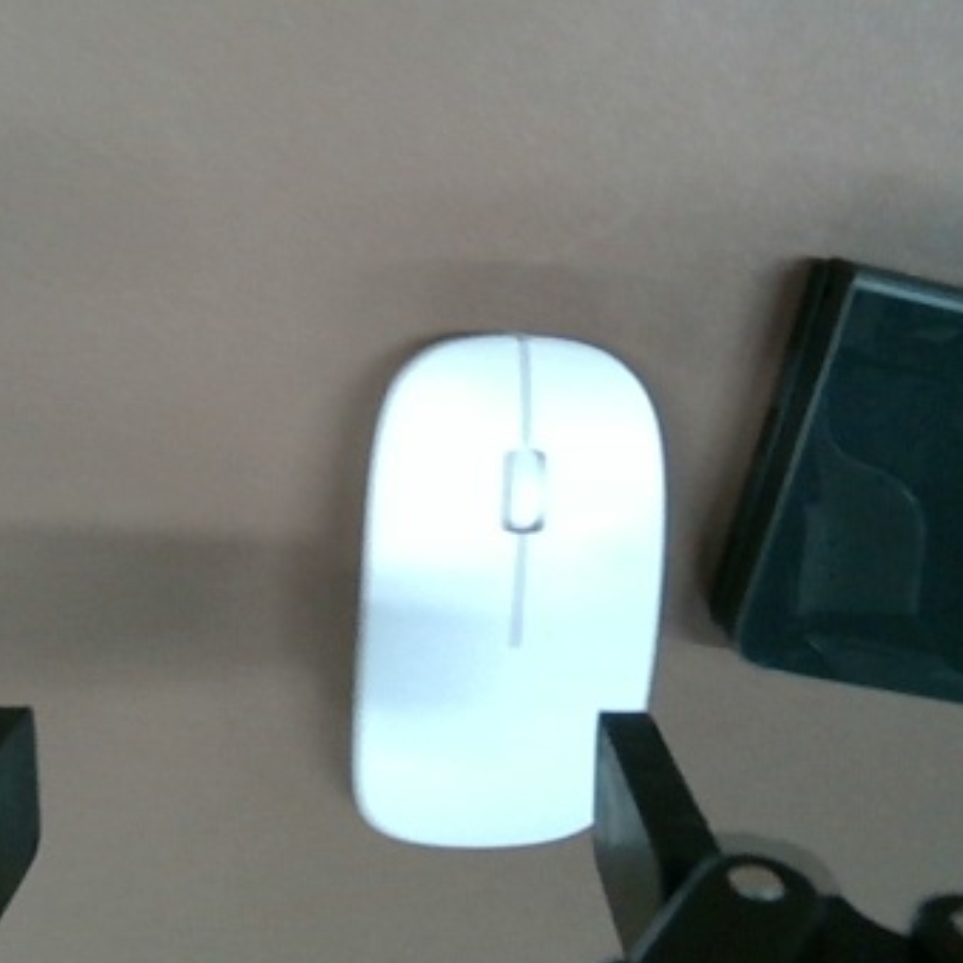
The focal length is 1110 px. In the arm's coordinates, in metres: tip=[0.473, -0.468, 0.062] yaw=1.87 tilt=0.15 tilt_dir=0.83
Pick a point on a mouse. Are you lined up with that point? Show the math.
Mouse: pixel (507, 580)
Going straight down, the gripper lands at: (309, 607)
Gap right in the picture: about 0.037 m
Gap up in the picture: about 0.013 m
Picture right, in the arm's axes = (cos(yaw), sin(yaw)) = (cos(1.87), sin(1.87)) = (-0.295, 0.956)
Picture up, in the arm's axes = (-sin(yaw), cos(yaw)) = (-0.956, -0.295)
Move = gap right * picture right + gap up * picture up = 0.037 * (-0.295, 0.956) + 0.013 * (-0.956, -0.295) = (-0.023, 0.032) m
New position = tip + move = (0.473, -0.468) + (-0.023, 0.032) = (0.450, -0.436) m
Length of the move = sqrt((-0.023)^2 + 0.032^2) = 0.039 m
Lined up (within 0.02 m)? 0.039 >= 0.02, so no
